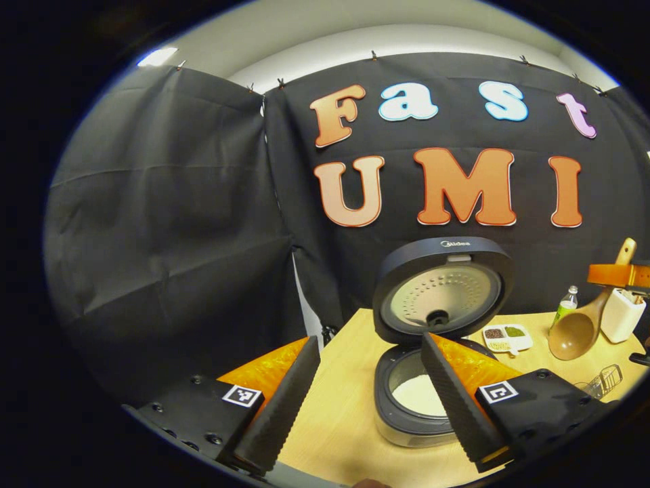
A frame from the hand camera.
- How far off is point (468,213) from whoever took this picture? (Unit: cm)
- Somewhere near 61.6 centimeters.
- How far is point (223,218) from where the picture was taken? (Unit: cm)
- Roughly 75.0 centimeters.
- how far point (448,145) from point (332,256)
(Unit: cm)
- Roughly 77.0 centimeters in a straight line.
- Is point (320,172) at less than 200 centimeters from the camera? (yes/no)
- Yes
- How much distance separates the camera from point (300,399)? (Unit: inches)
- Roughly 3.6 inches.
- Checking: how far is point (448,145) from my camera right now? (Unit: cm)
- Roughly 60.0 centimeters.
